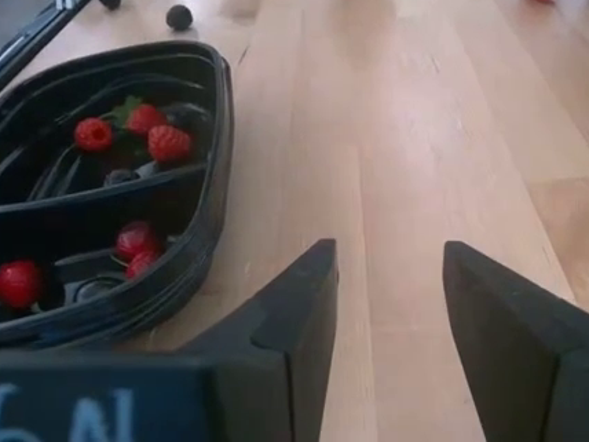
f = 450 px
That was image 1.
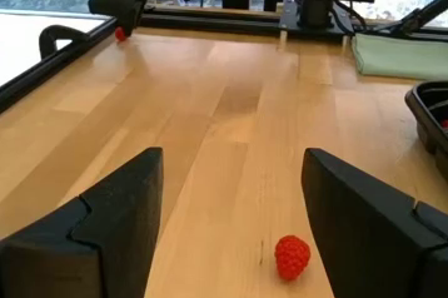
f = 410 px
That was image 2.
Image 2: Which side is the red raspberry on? right
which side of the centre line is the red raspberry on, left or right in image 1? left
